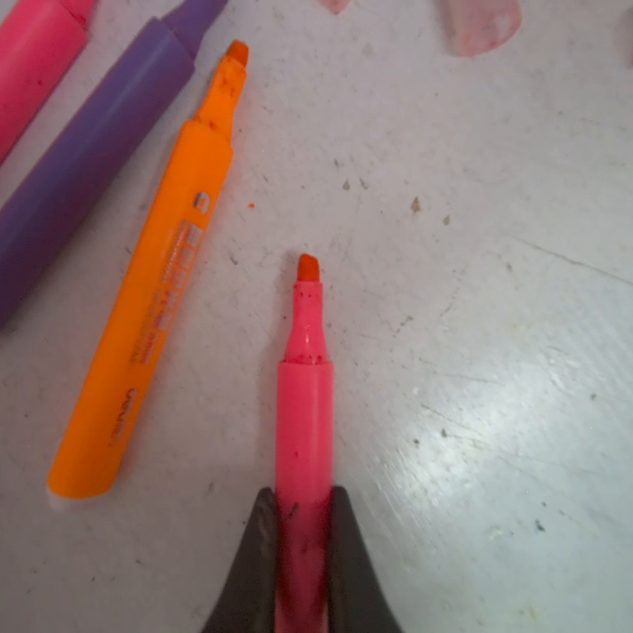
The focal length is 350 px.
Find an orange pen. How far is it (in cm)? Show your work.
Pixel: (149, 306)
Endpoints: (73, 499), (246, 46)
Span in pixels = √((246 − 73)² + (499 − 46)²) = 485 px
True span ≈ 11.8 cm
Distance from the camera = focal length × true span / span in pixels = 350 × 11.8 / 485 = 8.5 cm
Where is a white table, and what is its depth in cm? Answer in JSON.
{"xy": [555, 328], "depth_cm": 9.8}
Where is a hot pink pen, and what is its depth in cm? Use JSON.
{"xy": [304, 417], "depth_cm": 8.8}
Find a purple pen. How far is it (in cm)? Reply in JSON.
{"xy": [61, 191], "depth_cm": 9.3}
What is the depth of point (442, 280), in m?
0.099
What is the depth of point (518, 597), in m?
0.096
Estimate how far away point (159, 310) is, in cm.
9.0
